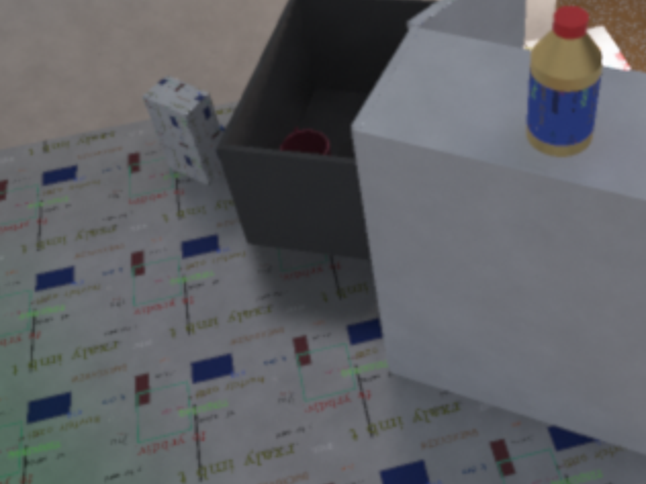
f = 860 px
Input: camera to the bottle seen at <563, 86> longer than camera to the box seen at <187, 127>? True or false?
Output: False
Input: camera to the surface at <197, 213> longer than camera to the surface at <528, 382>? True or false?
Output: True
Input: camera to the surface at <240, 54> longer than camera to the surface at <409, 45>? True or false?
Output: True
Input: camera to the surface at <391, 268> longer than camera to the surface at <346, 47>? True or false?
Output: False
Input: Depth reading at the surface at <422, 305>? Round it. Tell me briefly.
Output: Estimated at 1.04 metres.
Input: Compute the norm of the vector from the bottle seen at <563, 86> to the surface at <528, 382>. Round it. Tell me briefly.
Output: Straight line: 0.48 metres.
